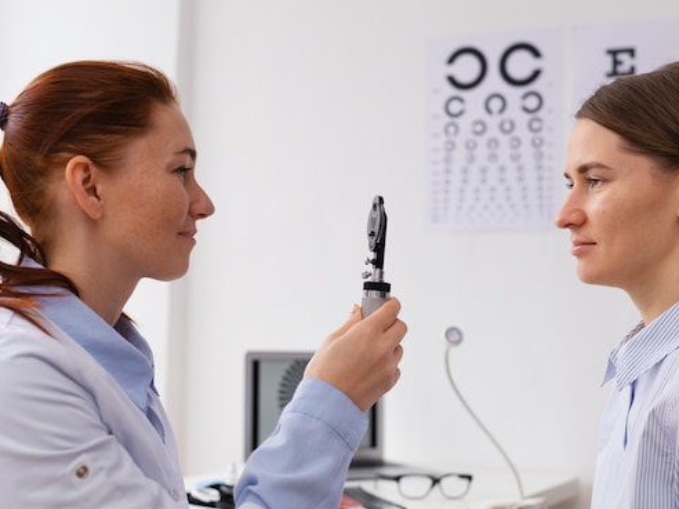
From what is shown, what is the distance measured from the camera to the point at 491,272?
8.58 ft

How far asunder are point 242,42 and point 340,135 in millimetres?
418

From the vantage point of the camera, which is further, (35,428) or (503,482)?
(503,482)

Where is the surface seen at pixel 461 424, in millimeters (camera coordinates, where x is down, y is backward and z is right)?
(431, -2636, 310)

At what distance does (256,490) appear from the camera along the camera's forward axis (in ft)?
3.58

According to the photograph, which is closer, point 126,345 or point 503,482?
point 126,345

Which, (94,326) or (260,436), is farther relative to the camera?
(260,436)

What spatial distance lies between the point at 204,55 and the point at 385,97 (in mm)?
575

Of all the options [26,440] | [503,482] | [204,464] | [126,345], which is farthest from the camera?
[204,464]

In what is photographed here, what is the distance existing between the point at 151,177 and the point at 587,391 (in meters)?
1.61

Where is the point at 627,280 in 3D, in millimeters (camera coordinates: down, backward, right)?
(34, -1366, 378)

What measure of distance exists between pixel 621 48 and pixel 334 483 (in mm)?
1741

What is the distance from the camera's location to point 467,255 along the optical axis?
2.64 meters

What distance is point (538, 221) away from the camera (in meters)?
2.58

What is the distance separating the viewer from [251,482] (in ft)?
3.63

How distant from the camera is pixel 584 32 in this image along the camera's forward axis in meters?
2.56

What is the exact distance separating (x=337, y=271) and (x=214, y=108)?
0.61 meters

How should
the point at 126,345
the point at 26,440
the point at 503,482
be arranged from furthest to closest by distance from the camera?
the point at 503,482, the point at 126,345, the point at 26,440

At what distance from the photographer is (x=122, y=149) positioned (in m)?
1.17

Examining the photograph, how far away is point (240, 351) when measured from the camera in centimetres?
288

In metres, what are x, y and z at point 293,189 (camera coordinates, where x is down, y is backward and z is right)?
(-0.18, -2.83, -0.13)

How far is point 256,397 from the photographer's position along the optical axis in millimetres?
2553

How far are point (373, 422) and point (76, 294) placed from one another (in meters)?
1.50
